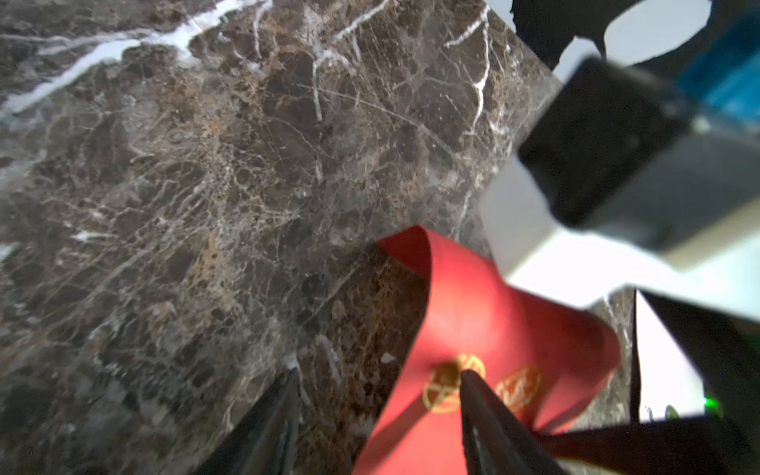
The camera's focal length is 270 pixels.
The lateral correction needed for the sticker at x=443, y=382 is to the right.
